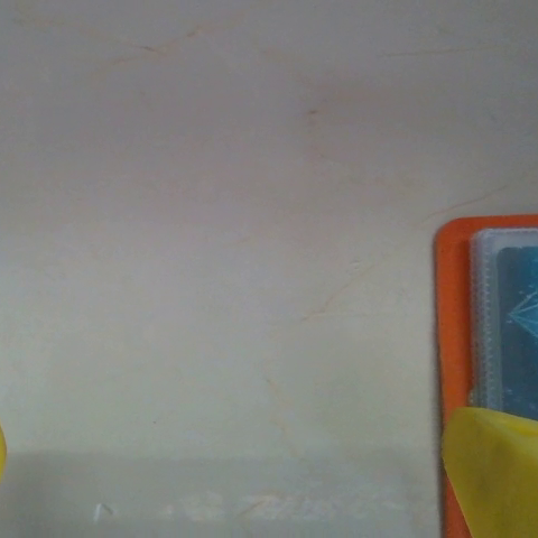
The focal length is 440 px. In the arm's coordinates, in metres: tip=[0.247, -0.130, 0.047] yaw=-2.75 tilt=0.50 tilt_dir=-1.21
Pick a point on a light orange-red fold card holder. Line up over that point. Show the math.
Light orange-red fold card holder: at (450, 335)
Spot straight below the gripper: (219, 396)
Offset right in the image ≈ 0.066 m
Offset up in the image ≈ 0.017 m
Image right, in the arm's axes = (cos(yaw), sin(yaw)) = (cos(-2.75), sin(-2.75)) = (-0.924, -0.382)
Image up, in the arm's axes = (-sin(yaw), cos(yaw)) = (0.382, -0.924)
Move = offset right * image right + offset up * image up = 0.066 * (-0.924, -0.382) + 0.017 * (0.382, -0.924) = (-0.054, -0.041) m
New position = tip + move = (0.247, -0.130) + (-0.054, -0.041) = (0.193, -0.171) m
Distance to move = sqrt((-0.054)^2 + (-0.041)^2) = 0.068 m
Lined up before the move (within 0.02 m)? 0.068 >= 0.02, so no
